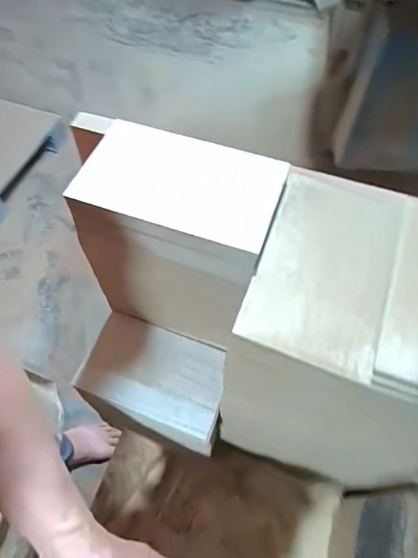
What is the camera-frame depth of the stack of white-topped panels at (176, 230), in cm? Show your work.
Opposite edges: (64, 192), (258, 257)
Physical size across the line of sight: about 20.6 cm
Size in pixels = sqrt((258 - 64)^2 + (257 - 192)^2) = 205 px
Focal length: about 400 px
Distance from the camera = focal length * physical size / size in pixels = 400 * 20.6 / 205 = 40.2 cm
